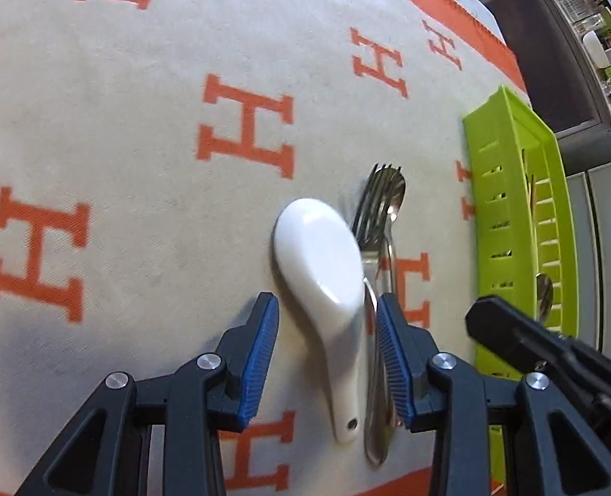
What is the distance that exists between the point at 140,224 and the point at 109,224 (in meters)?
0.01

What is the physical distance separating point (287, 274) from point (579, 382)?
4.85 inches

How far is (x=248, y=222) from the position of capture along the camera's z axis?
133 mm

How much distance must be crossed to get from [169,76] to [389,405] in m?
0.20

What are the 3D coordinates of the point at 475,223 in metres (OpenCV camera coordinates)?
(0.123, -0.016, 0.209)

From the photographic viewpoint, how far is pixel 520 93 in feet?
1.02

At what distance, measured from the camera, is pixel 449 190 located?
19.9cm

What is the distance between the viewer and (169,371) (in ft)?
0.36

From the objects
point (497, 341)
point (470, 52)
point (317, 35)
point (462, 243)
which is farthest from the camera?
point (470, 52)

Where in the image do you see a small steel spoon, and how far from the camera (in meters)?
(392,210), 0.163 meters

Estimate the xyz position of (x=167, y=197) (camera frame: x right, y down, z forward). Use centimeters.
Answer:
(-5.5, -1.9, 11.9)

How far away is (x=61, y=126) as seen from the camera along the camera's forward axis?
97 mm

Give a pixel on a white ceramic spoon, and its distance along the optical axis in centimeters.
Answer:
(324, 275), 12.9 centimeters

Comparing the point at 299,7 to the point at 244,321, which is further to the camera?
the point at 299,7

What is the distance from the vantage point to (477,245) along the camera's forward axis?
206 mm

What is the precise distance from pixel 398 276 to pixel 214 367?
11.5 centimetres

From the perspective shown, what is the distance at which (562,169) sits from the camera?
0.741 feet

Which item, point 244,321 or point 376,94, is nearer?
point 244,321

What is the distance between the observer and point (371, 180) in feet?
0.53

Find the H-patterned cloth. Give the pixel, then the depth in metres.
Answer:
[130, 179], 0.111 metres
